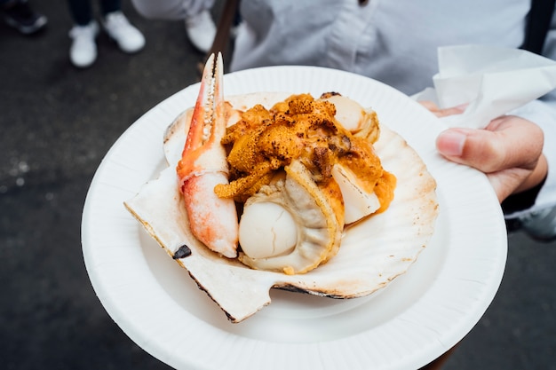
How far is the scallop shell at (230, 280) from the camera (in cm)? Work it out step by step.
Endpoints: (123, 204), (433, 231)
True size ≈ 14.5 cm
Apparent size = sqrt((433 - 123)^2 + (231 - 204)^2) = 311 px
Focal length ≈ 870 px
Depth = focal length * true size / apparent size = 870 * 14.5 / 311 = 40.6 cm
